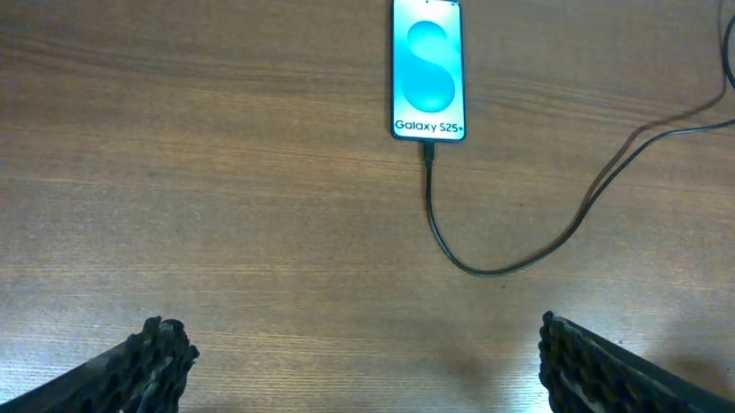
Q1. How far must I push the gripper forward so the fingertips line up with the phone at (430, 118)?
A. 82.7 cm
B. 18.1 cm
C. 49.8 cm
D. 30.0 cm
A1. D

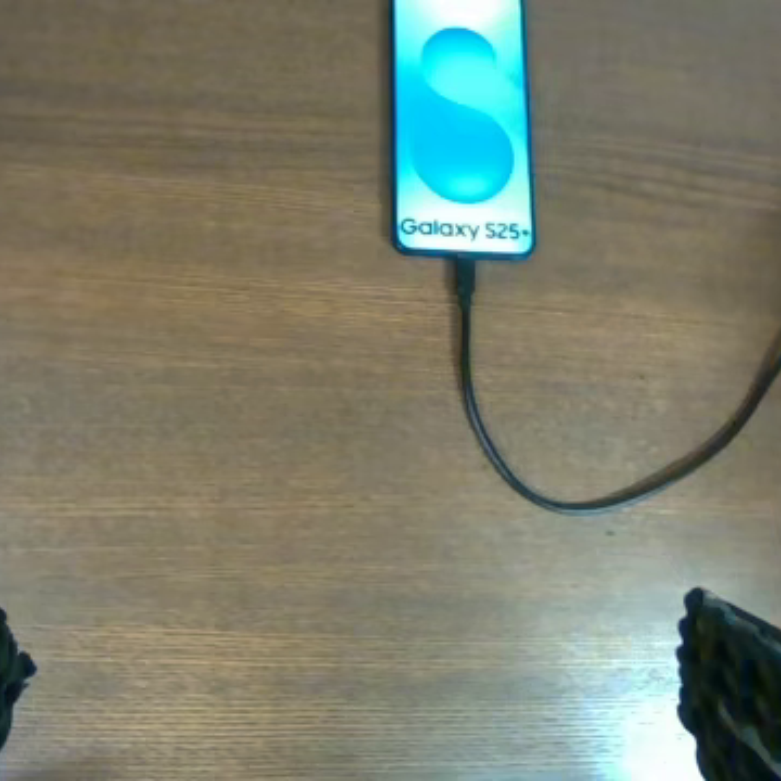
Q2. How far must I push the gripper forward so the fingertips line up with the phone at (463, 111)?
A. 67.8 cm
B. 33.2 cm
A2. B

